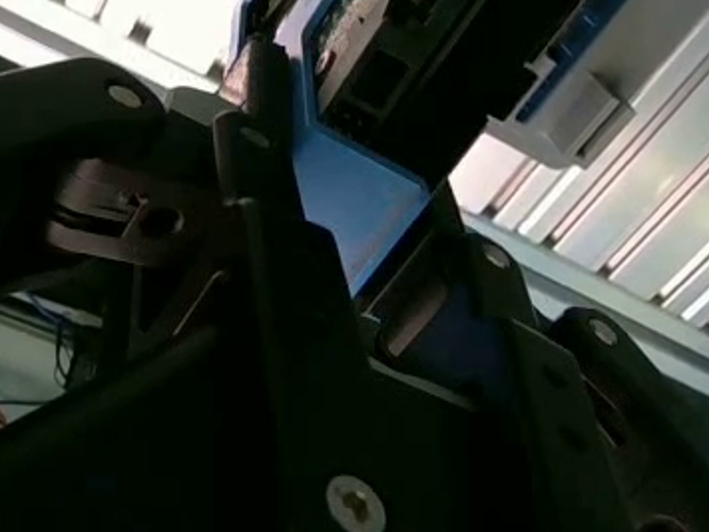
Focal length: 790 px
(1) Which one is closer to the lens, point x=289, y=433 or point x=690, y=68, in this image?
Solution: Point x=289, y=433.
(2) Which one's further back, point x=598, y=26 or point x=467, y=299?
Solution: Point x=598, y=26.
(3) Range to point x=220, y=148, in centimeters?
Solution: Around 10.9 centimeters.
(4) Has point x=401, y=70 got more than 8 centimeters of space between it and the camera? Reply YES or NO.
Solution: YES.
